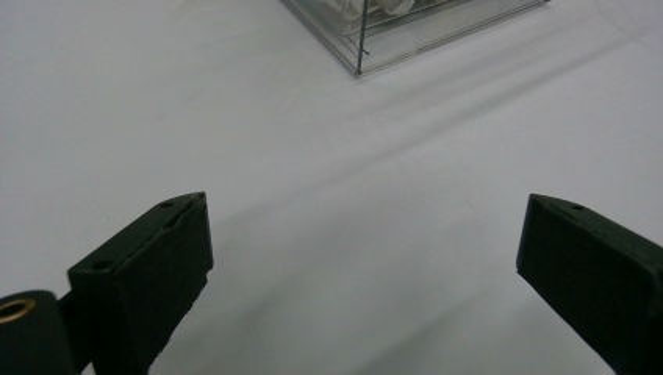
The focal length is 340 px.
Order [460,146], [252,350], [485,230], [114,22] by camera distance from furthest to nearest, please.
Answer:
1. [114,22]
2. [460,146]
3. [485,230]
4. [252,350]

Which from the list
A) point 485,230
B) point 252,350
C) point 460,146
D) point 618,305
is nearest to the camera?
point 618,305

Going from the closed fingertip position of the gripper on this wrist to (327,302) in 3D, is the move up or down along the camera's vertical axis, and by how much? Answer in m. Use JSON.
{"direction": "down", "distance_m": 0.032}

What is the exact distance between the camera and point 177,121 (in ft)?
0.526

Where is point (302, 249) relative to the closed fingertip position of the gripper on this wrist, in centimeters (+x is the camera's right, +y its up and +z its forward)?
(-2.1, -1.6, 1.4)

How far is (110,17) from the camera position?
20.3 centimetres

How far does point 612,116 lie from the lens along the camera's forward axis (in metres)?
0.169

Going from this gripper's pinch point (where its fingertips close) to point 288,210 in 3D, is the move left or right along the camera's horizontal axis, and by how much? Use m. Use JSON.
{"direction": "left", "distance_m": 0.027}

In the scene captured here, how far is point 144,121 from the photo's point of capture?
160 millimetres

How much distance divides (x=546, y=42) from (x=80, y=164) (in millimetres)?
256

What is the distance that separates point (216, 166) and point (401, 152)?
82 millimetres

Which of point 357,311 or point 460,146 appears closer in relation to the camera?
point 357,311

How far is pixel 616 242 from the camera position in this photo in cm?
6.5

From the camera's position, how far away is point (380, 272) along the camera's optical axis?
0.124m

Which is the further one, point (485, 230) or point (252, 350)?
point (485, 230)

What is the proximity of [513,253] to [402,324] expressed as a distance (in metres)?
0.052

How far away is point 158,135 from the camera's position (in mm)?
155

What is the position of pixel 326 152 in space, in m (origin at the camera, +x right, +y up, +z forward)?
(-0.003, 0.016, 0.152)

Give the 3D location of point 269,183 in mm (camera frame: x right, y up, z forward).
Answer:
(-26, 2, 143)

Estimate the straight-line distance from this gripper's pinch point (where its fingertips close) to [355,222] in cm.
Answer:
2.2

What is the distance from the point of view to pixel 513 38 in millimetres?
203

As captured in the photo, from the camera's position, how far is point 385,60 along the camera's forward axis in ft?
0.617

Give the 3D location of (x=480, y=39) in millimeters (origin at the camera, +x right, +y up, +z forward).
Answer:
(89, 88, 201)

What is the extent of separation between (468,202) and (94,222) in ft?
0.491

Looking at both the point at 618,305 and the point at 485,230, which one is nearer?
the point at 618,305

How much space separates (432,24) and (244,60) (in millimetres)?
116

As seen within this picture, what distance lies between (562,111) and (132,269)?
0.195 m
